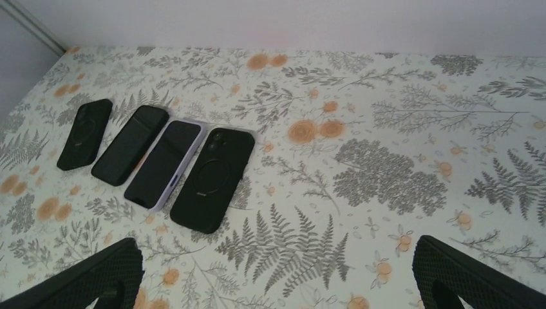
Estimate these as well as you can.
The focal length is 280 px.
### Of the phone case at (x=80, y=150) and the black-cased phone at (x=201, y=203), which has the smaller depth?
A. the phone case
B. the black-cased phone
B

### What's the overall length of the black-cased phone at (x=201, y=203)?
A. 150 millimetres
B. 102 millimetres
A

